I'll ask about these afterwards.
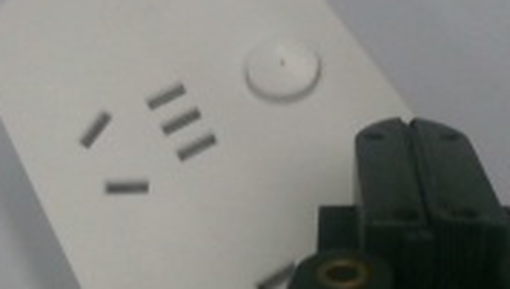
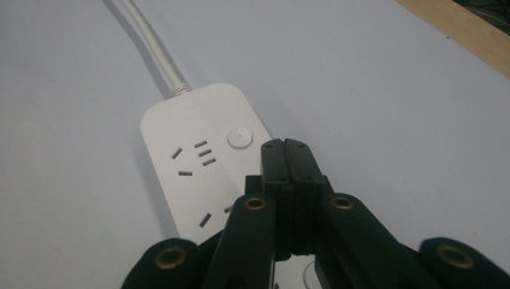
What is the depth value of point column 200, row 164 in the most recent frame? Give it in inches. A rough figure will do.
Seen from the camera, point column 200, row 164 in the most recent frame lies at a depth of 6 in.
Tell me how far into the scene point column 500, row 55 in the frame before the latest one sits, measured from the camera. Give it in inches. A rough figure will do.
From the lens, point column 500, row 55 in the frame before the latest one is about 6 in away.
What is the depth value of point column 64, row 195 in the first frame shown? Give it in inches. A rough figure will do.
Point column 64, row 195 in the first frame shown is at a depth of 5 in.
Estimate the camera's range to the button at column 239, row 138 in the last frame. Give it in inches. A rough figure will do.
The distance between the camera and the button at column 239, row 138 in the last frame comes out to 6 in.
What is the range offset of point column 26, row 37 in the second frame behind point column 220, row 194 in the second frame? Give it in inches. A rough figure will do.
Along the optical axis, point column 26, row 37 in the second frame is offset behind point column 220, row 194 in the second frame by 4 in.
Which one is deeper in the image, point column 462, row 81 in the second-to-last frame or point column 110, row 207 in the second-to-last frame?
Of point column 110, row 207 in the second-to-last frame and point column 462, row 81 in the second-to-last frame, the camera is farther from point column 462, row 81 in the second-to-last frame.
